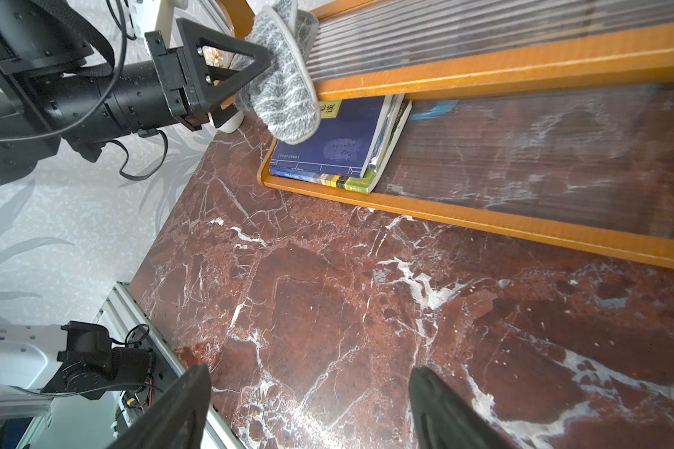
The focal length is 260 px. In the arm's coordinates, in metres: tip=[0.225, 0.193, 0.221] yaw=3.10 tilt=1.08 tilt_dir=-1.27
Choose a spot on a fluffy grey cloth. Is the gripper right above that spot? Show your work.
Fluffy grey cloth: at (281, 97)
Spot straight below the gripper: (423, 383)
Gap right in the image ≈ -0.059 m
Gap up in the image ≈ 0.246 m
Image right, in the arm's axes = (cos(yaw), sin(yaw)) = (cos(3.10), sin(3.10)) = (-0.999, 0.042)
Image up, in the arm's axes = (-sin(yaw), cos(yaw)) = (-0.042, -0.999)
Move = gap right * image right + gap up * image up = -0.059 * (-0.999, 0.042) + 0.246 * (-0.042, -0.999) = (0.049, -0.248) m
New position = tip + move = (0.225, 0.193) + (0.049, -0.248) = (0.274, -0.055) m
Distance to move = sqrt(0.049^2 + (-0.248)^2) = 0.253 m
Lined up (within 0.02 m)? 0.253 >= 0.02, so no
